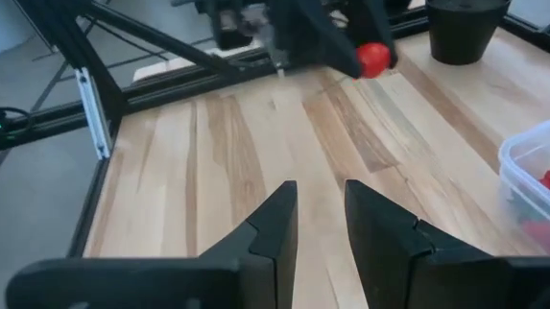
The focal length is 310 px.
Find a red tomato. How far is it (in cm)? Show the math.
Position in the image: (372, 51)
Endpoints: (371, 43), (378, 74)
Apparent span = sqrt((378 - 371)^2 + (74 - 43)^2) = 32 px
True span ≈ 2.2 cm
Distance = focal length * true span / apparent span = 310 * 2.2 / 32 = 21.3 cm
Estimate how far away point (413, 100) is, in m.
0.475
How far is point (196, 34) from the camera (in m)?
2.932
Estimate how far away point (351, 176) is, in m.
0.390
